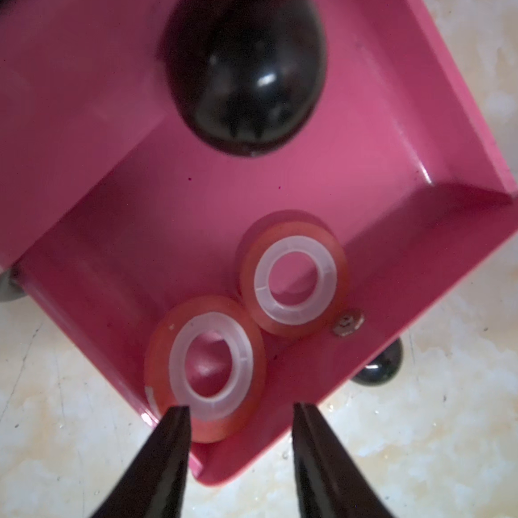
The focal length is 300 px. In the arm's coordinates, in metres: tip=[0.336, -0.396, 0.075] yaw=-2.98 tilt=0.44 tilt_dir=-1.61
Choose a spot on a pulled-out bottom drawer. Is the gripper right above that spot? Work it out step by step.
Pulled-out bottom drawer: pixel (411, 246)
Where the gripper would land: (230, 367)
Error right in the image ~ 0.093 m
Error up in the image ~ 0.050 m
Image right, in the arm's axes = (cos(yaw), sin(yaw)) = (cos(-2.98), sin(-2.98)) = (-0.987, -0.161)
Image up, in the arm's axes = (-sin(yaw), cos(yaw)) = (0.161, -0.987)
Move = error right * image right + error up * image up = 0.093 * (-0.987, -0.161) + 0.050 * (0.161, -0.987) = (-0.084, -0.064) m
Goal = tip + move = (0.336, -0.396) + (-0.084, -0.064) = (0.252, -0.460) m
Distance to move = sqrt((-0.084)**2 + (-0.064)**2) = 0.106 m
Lined up (within 0.02 m)? 0.106 >= 0.02, so no
